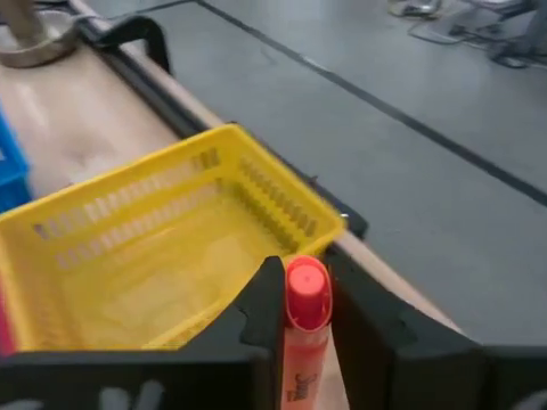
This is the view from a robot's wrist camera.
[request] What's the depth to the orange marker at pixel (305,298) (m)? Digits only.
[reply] 0.092
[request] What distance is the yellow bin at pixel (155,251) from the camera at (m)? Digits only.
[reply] 0.242
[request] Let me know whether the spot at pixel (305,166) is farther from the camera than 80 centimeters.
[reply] Yep
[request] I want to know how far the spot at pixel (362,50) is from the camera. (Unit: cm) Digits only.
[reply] 237.2
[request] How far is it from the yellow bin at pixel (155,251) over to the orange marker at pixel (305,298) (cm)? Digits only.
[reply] 17.3
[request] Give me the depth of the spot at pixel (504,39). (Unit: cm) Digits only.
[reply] 244.1
